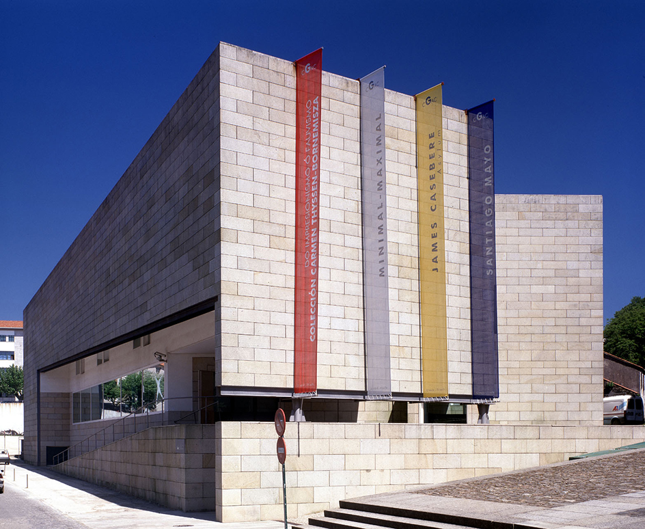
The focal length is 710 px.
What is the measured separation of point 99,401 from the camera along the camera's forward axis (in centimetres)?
3788

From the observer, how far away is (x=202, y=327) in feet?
77.9

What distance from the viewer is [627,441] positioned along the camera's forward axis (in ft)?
78.3

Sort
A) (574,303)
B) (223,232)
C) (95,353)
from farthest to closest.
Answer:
(95,353)
(574,303)
(223,232)

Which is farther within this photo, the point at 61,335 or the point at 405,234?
the point at 61,335

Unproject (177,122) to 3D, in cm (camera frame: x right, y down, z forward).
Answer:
(-478, -469, 2364)

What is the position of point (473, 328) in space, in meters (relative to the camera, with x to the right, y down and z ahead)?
(5.17, 2.19, 24.52)

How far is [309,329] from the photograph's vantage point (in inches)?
813

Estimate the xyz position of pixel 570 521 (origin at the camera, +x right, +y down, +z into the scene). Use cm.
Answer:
(442, 459, 1276)

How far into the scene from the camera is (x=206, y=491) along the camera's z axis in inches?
784

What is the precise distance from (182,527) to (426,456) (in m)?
7.48

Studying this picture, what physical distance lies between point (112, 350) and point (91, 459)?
603 cm

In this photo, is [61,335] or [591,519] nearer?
[591,519]

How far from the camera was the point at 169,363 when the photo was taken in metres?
27.0

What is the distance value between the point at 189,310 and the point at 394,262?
6636 millimetres

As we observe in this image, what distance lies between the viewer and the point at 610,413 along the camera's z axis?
118 ft

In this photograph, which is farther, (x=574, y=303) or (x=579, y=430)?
(x=574, y=303)

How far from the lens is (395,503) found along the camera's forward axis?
17.3 metres

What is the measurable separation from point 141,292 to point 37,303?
27.6 m

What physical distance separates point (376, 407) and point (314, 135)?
9.23m

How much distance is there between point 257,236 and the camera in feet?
66.6

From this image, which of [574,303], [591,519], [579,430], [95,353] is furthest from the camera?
[95,353]

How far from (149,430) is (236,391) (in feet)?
17.6
